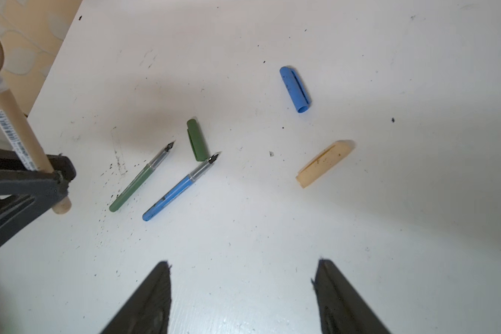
Which way in the image should the blue pen at (x=194, y=175) be dragged so it ends up nearer the blue cap at (x=301, y=99), right or left?
right
A robot computes the horizontal offset from the blue cap at (x=301, y=99) to the blue pen at (x=194, y=175) in image pixels, with x increasing rightward. Is that offset negative or positive?
negative
Which of the gripper's sides, left or right, faces the green pen at (x=161, y=155) from the wrist camera's view?
left
If a plan requires the green pen at (x=161, y=155) to be left of the gripper in the camera view, is that requirement met?
yes
Reading the picture as a north-up map, is the blue cap at (x=301, y=99) further south than the green pen at (x=161, y=155)?
no
